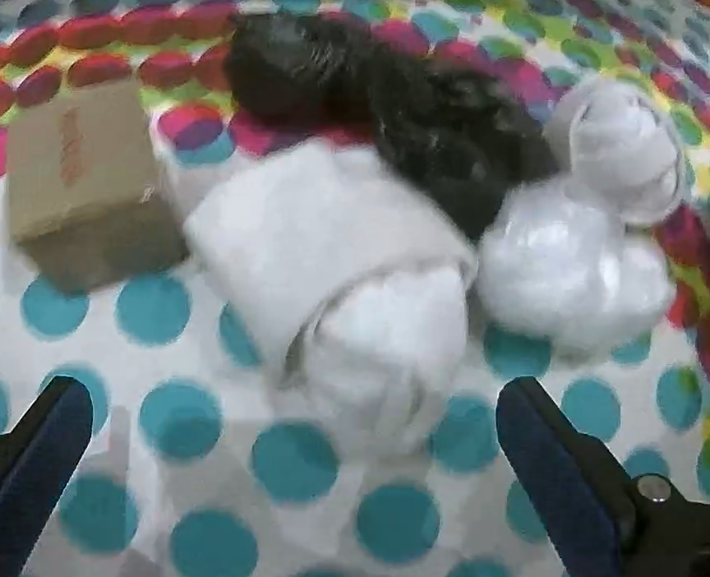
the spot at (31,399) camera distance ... 13.0 centimetres
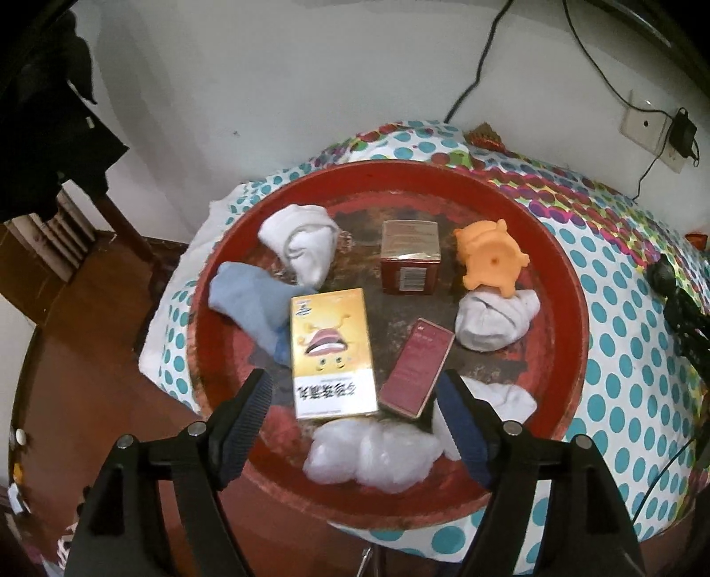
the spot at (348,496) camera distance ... 14.4 centimetres
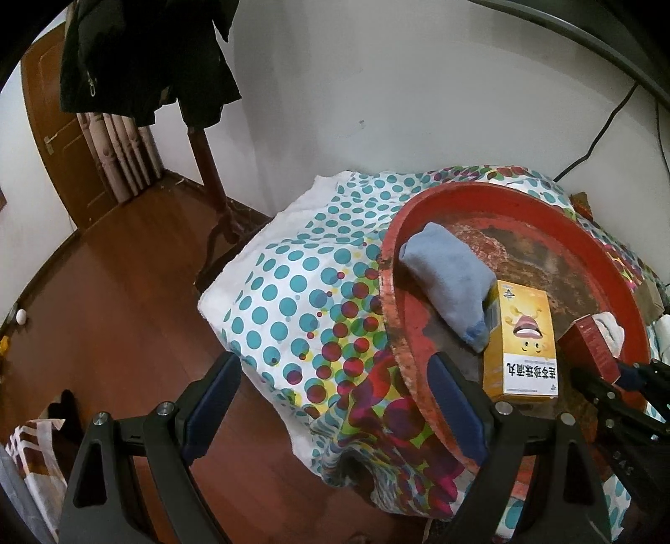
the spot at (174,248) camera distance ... 122.1 centimetres
